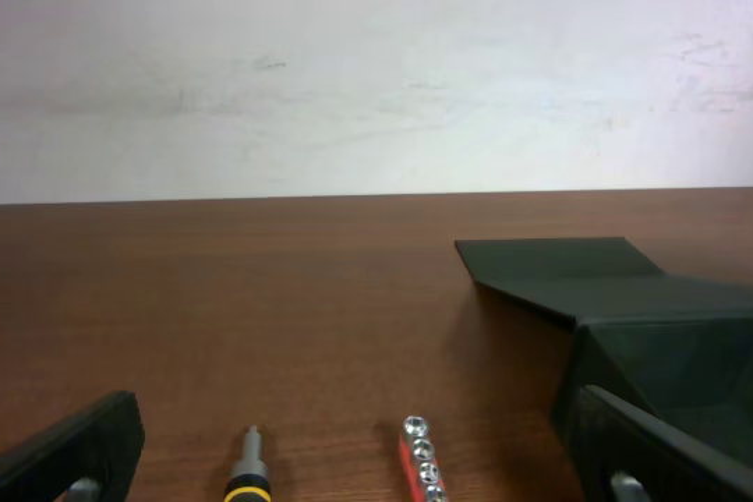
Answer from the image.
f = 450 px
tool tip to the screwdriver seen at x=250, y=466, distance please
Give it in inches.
7.4 in
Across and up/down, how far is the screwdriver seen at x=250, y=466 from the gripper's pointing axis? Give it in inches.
2.3 in left; 5.7 in down
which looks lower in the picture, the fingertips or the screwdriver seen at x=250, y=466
the screwdriver seen at x=250, y=466
